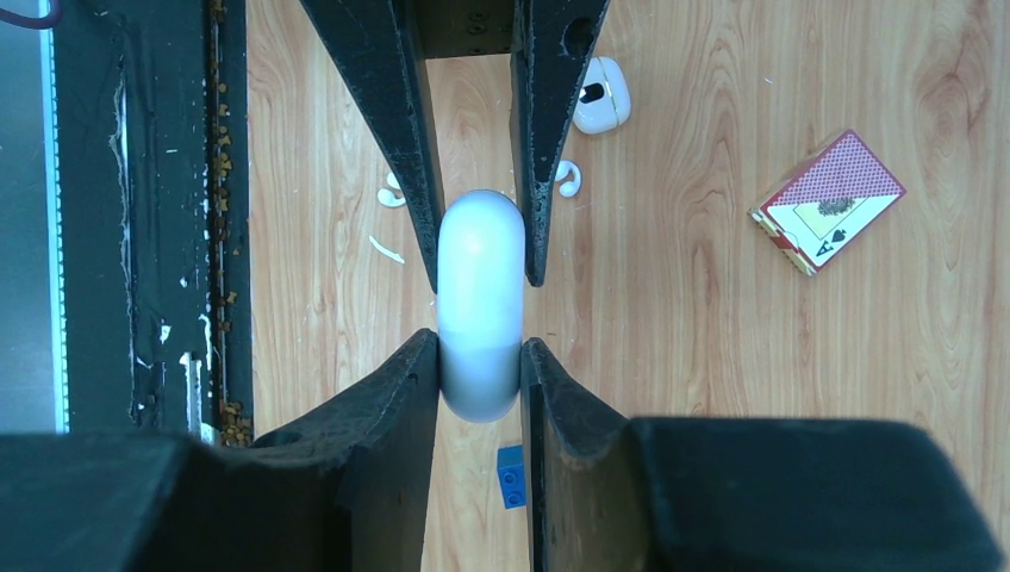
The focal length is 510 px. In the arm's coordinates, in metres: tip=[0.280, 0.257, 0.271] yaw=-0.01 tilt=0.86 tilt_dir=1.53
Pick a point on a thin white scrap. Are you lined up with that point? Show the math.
Thin white scrap: at (394, 256)
Spot straight below the gripper: (479, 344)
Offset right in the picture ~ -0.072 m
Offset up in the picture ~ 0.033 m
Picture right, in the arm's axes = (cos(yaw), sin(yaw)) = (cos(-0.01), sin(-0.01)) = (1.000, -0.010)
Picture up, in the arm's axes = (-sin(yaw), cos(yaw)) = (0.010, 1.000)
Move = offset right * picture right + offset up * picture up = -0.072 * (1.000, -0.010) + 0.033 * (0.010, 1.000) = (-0.072, 0.034) m
New position = tip + move = (0.280, 0.257) + (-0.072, 0.034) = (0.208, 0.291) m
Length of the move = sqrt((-0.072)**2 + 0.034**2) = 0.080 m
Lined up (within 0.02 m)? 0.080 >= 0.02, so no
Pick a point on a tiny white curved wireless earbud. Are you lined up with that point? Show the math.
Tiny white curved wireless earbud: at (569, 187)
Spot straight below the gripper: (479, 344)
Offset right in the picture ~ 0.065 m
Offset up in the picture ~ 0.086 m
Picture right, in the arm's axes = (cos(yaw), sin(yaw)) = (cos(-0.01), sin(-0.01)) = (1.000, -0.010)
Picture up, in the arm's axes = (-sin(yaw), cos(yaw)) = (0.010, 1.000)
Move = offset right * picture right + offset up * picture up = 0.065 * (1.000, -0.010) + 0.086 * (0.010, 1.000) = (0.066, 0.085) m
New position = tip + move = (0.280, 0.257) + (0.066, 0.085) = (0.346, 0.342) m
Length of the move = sqrt(0.066**2 + 0.085**2) = 0.108 m
Lined up (within 0.02 m)? 0.108 >= 0.02, so no
